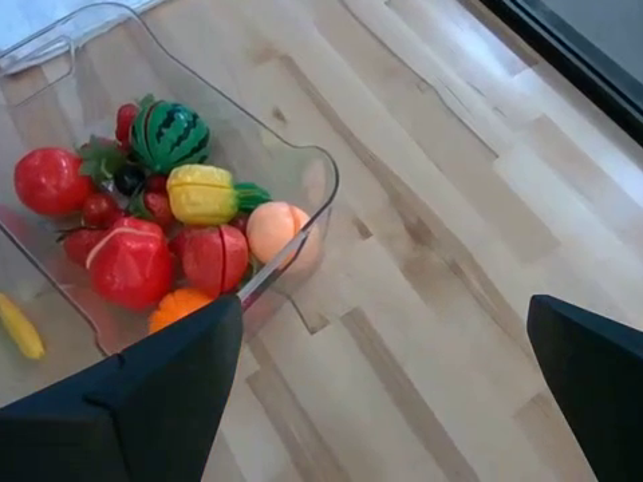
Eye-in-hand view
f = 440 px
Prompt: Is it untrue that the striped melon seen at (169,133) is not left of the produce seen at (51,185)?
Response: no

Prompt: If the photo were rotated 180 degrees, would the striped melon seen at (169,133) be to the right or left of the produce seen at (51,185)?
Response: left

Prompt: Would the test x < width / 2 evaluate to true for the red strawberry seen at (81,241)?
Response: yes

